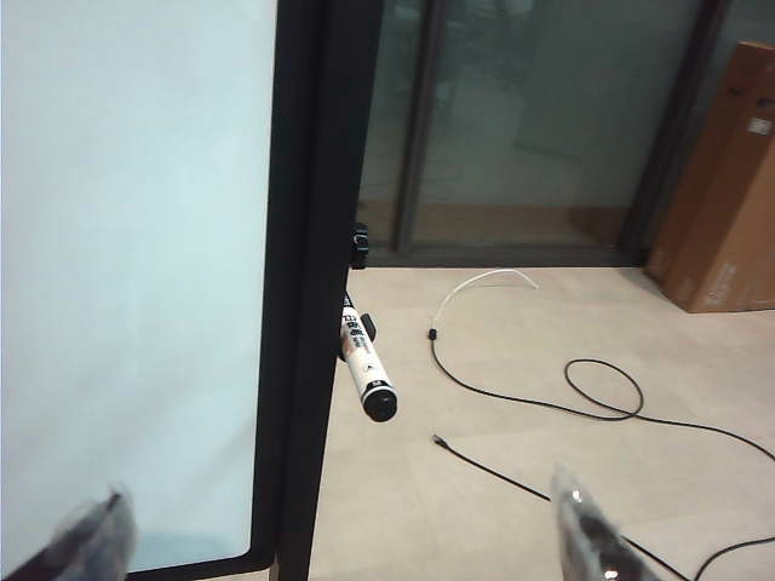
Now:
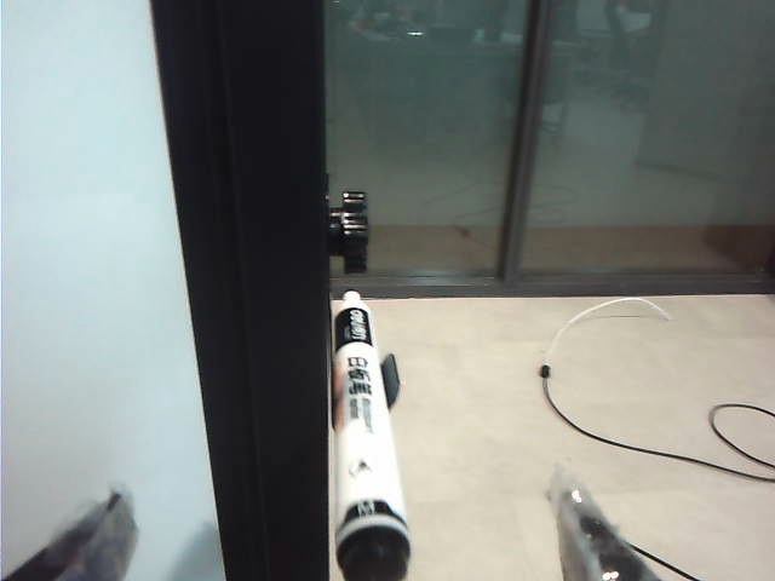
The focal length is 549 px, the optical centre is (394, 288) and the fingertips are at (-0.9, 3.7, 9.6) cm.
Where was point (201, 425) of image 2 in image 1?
[257, 357]
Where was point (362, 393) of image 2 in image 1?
[359, 334]
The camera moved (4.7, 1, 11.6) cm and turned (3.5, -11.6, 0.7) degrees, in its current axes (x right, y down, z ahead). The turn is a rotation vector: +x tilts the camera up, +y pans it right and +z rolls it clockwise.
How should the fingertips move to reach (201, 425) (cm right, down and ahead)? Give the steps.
Match in image 1: (257, 357)
Lens distortion: small
With the camera's turn undone = (257, 357) rotated by (-3.5, 11.6, -0.7) degrees = (371, 390)
Disparity in x = 371 − 201 = 170 px
Pixels from centre = 371 − 394 = -23 px
Depth = (focal length × move right − pixels from centre × move ahead) / disparity = (549 × 4.7 − (-23) × 11.6) / 170 = (2580.3 − (-266.8)) / 170 = 2847.1 / 170 = 16.7 cm
Right of the camera = (x − centre x) × depth / focal length = (201 − 394) × 16.7 / 549 = -5.9 cm
Down from the camera = (y − centre y) × depth / focal length = (425 − 288) × 16.7 / 549 = 4.2 cm
From the fingertips = (right, down, depth) − fingertips = (-5.9, 4.2, 16.7) − (-0.9, 3.7, 9.6) = (-5.0, 0.5, 7.1) cm
Between the fingers? no
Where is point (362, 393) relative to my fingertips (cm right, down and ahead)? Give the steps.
Match in image 1: (359, 334)
Lens distortion: small
With the camera's turn undone = (359, 334) rotated by (-3.5, 11.6, -0.7) degrees = (472, 368)
Disparity in x = 472 − 362 = 110 px
Pixels from centre = 472 − 394 = 78 px
Depth = (focal length × move right − pixels from centre × move ahead) / disparity = (549 × 4.7 − 78 × 11.6) / 110 = (2580.3 − 904.8) / 110 = 1675.5 / 110 = 15.2 cm
Right of the camera = (x − centre x) × depth / focal length = (362 − 394) × 15.2 / 549 = -0.9 cm
Down from the camera = (y − centre y) × depth / focal length = (393 − 288) × 15.2 / 549 = 2.9 cm
From the fingertips = (right, down, depth) − fingertips = (-0.9, 2.9, 15.2) − (-0.9, 3.7, 9.6) = (0.0, -0.8, 5.6) cm
Between the fingers? no
